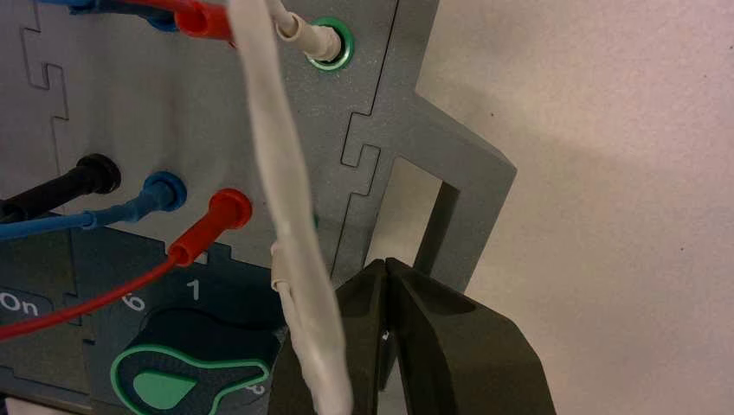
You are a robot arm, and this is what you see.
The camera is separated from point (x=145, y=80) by 4.3 in.
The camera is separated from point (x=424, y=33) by 3.9 in.
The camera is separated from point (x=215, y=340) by 5.3 in.
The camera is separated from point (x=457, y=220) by 4.7 in.
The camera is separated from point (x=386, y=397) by 6.1 in.
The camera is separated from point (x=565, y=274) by 8.4 in.
